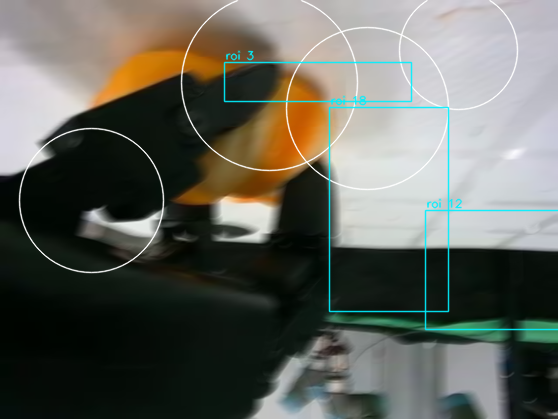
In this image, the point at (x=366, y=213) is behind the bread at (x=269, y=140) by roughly 194 mm.
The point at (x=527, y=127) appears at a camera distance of 162 mm.
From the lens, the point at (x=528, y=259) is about 672 mm away.
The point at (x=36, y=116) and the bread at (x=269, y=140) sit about 160 mm from each other.
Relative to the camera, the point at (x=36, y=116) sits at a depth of 199 mm.
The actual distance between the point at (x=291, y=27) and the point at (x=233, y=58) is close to 29 mm.
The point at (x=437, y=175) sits 225 mm from the camera.
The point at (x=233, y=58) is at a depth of 136 mm.
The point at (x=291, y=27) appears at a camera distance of 118 mm.
